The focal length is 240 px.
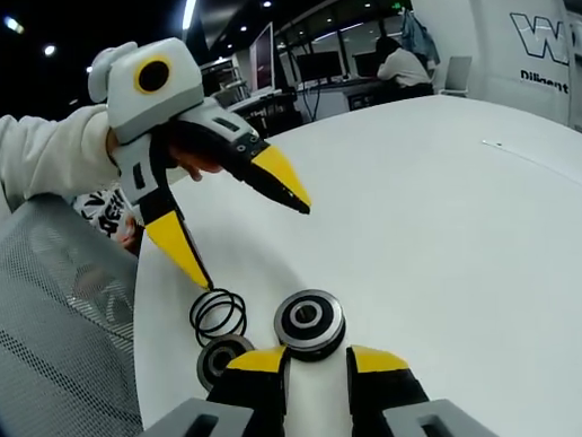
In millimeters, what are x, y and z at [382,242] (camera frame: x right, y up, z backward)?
(77, -19, -191)

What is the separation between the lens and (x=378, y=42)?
1693mm

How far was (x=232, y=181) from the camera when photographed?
1.363ft

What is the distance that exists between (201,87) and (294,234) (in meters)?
0.160

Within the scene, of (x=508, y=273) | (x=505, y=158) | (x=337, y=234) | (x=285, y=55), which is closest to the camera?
(x=508, y=273)

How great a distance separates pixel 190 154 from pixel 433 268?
0.212 meters

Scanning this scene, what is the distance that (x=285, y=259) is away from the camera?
208 millimetres

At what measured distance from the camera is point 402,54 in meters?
1.529

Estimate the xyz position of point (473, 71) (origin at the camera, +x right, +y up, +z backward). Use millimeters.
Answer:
(1566, 1365, -1357)

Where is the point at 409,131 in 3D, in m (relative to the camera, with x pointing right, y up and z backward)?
(0.236, 0.181, -0.420)

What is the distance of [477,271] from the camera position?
133 millimetres

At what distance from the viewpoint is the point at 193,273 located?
114 millimetres

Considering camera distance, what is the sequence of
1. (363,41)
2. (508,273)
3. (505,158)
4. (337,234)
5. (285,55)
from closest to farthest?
(508,273), (337,234), (505,158), (363,41), (285,55)

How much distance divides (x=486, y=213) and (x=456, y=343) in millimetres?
145

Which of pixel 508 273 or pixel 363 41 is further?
pixel 363 41

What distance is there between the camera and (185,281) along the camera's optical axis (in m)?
0.220

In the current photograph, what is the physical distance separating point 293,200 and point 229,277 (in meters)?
0.107

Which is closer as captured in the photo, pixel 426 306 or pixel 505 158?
pixel 426 306

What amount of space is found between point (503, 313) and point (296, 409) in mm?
143

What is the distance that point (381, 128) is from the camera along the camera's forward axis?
1.547 feet

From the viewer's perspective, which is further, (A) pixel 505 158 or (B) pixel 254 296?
(A) pixel 505 158

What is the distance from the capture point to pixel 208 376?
110 millimetres

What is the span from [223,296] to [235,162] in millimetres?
110
